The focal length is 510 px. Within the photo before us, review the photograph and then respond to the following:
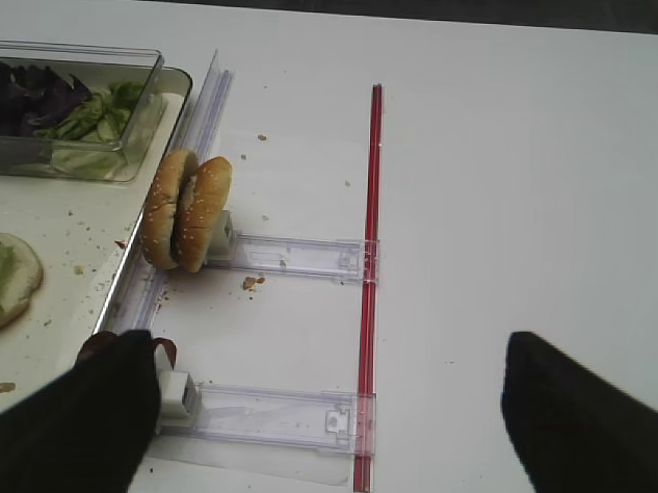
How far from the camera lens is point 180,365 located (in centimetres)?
35.8

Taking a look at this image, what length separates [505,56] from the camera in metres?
0.583

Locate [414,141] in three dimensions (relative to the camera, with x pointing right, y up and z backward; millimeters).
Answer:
(84, 103, -495)

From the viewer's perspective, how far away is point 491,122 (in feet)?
1.692

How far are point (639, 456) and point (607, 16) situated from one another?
1.676 m

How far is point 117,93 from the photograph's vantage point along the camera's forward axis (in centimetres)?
47.6

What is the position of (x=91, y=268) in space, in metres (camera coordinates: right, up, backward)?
(-0.185, -0.017, -0.401)

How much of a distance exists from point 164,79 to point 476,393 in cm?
41.6

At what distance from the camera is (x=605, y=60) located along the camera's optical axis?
1.912ft

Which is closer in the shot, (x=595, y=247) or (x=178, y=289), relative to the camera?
(x=178, y=289)

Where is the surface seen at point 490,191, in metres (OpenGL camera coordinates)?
(0.146, 0.050, -0.459)

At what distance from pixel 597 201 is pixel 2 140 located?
0.517 meters

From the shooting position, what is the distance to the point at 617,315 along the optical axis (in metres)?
0.388

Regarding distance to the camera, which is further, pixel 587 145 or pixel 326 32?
pixel 326 32

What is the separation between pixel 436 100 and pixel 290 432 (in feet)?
1.205

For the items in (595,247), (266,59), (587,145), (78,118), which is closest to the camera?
(595,247)

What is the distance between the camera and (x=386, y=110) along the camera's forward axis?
52.3 cm

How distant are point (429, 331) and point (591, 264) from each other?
0.152 m

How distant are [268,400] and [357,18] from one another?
0.484 m

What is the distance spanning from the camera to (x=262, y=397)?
1.133 ft

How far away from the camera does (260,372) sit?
0.355 metres

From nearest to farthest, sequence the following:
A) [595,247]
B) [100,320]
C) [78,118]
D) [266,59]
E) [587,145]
1. [100,320]
2. [595,247]
3. [78,118]
4. [587,145]
5. [266,59]

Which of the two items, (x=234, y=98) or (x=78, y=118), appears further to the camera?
(x=234, y=98)
